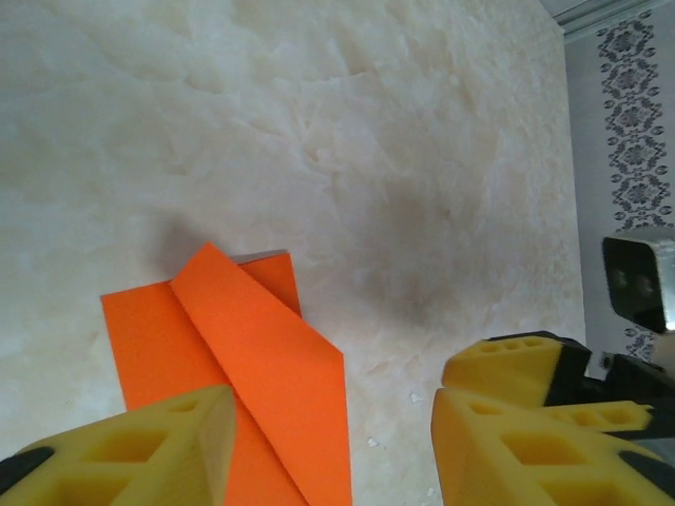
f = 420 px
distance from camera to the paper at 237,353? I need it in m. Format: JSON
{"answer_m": 0.187}
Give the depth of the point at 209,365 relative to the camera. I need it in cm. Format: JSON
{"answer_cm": 19.2}
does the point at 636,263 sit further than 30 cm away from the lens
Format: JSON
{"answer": false}
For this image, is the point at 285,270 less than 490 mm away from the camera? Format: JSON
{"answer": true}
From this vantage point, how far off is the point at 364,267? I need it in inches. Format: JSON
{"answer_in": 10.8}
